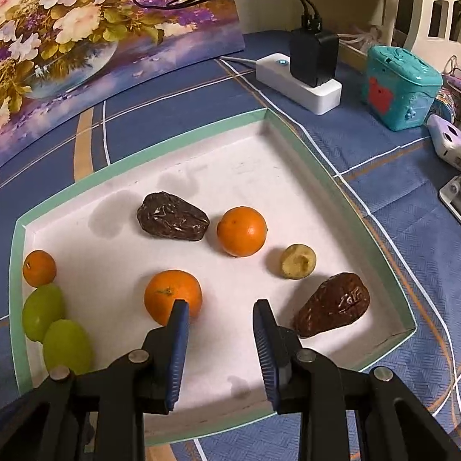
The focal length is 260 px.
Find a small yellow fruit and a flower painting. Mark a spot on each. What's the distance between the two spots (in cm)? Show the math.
Small yellow fruit: at (298, 261), depth ~ 16.8 cm
Flower painting: at (49, 46), depth ~ 24.6 cm
Gap in the image plane ~ 43.3 cm
Depth gap = 24.6 - 16.8 = 7.8 cm
Total distance = sqrt(gap in the image plane**2 + depth gap**2) = sqrt(43.3**2 + 7.8**2) = 44.0 cm
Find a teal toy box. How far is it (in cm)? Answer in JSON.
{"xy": [400, 86], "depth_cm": 18.9}
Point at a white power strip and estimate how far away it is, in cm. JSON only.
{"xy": [298, 84], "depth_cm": 25.5}
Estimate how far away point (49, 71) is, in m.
0.275
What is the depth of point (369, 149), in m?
0.228
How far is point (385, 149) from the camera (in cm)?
22.5
